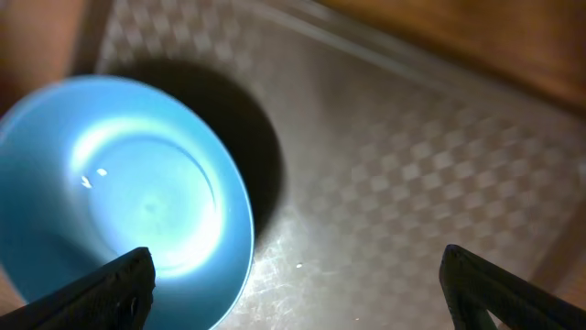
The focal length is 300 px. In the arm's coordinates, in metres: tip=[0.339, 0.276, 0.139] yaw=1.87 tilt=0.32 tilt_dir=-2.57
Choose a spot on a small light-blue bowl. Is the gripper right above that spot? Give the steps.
Small light-blue bowl: pixel (121, 180)
Going straight down, the gripper lands at: (307, 186)
Gap right in the picture ≈ -0.157 m
Gap up in the picture ≈ 0.002 m
Picture right, in the arm's axes = (cos(yaw), sin(yaw)) = (cos(1.87), sin(1.87)) = (-0.295, 0.956)
Picture up, in the arm's axes = (-sin(yaw), cos(yaw)) = (-0.956, -0.295)
Move = gap right × picture right + gap up × picture up = -0.157 × (-0.295, 0.956) + 0.002 × (-0.956, -0.295) = (0.044, -0.151) m
Goal = tip + move = (0.339, 0.276) + (0.044, -0.151) = (0.383, 0.125) m
Length of the move = √(0.044² + (-0.151)²) = 0.157 m
Lined up (within 0.02 m)? 0.157 ≥ 0.02, so no
